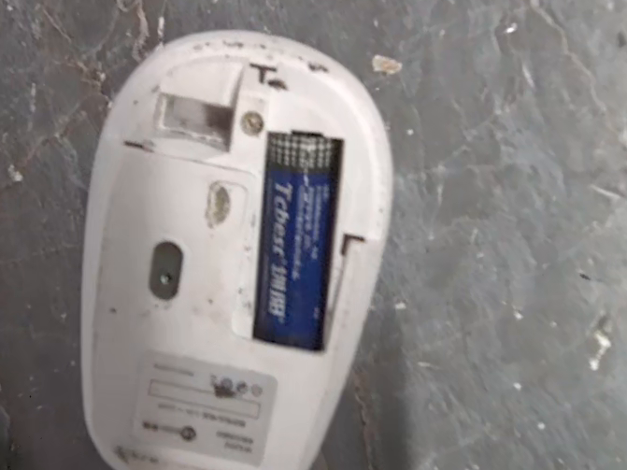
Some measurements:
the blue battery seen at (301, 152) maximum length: 3.9 centimeters
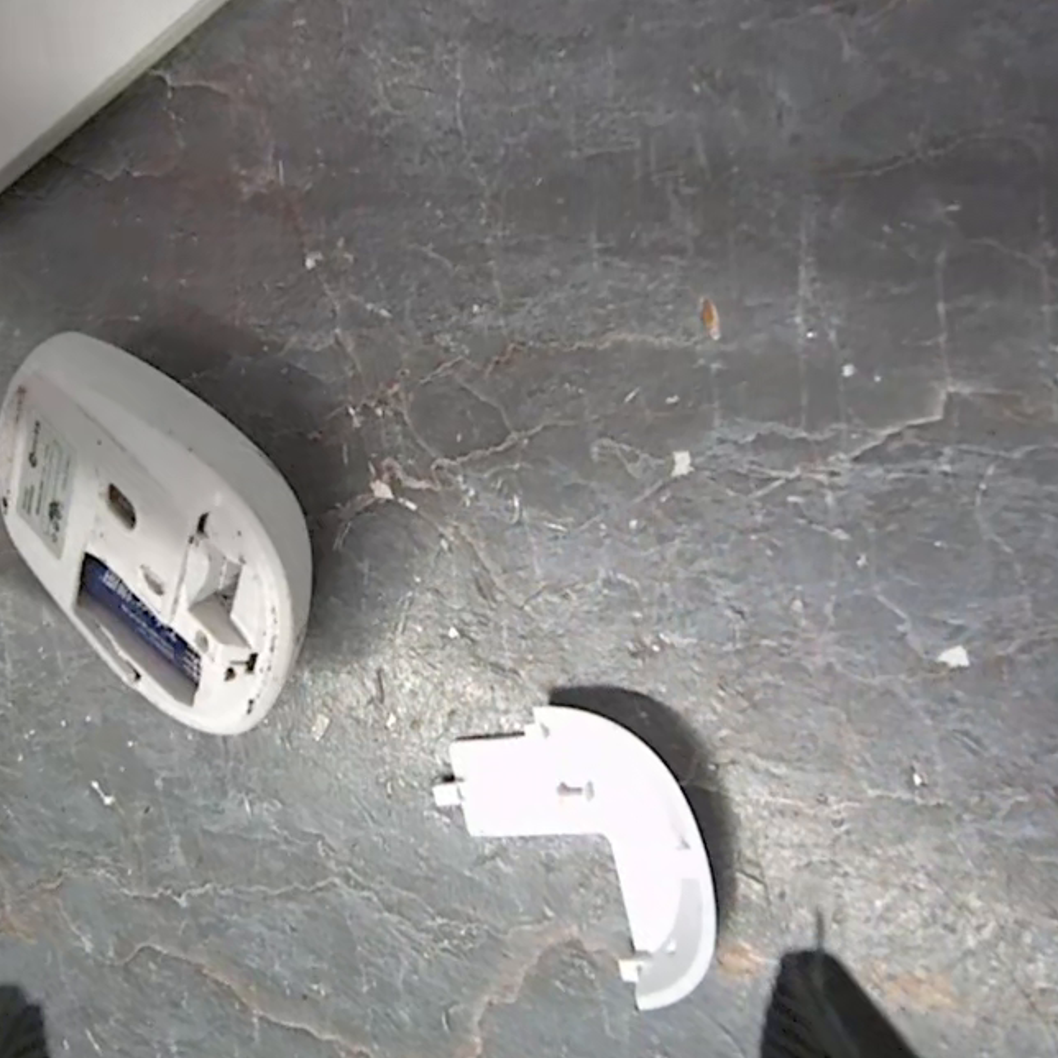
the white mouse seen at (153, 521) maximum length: 9.1 centimeters
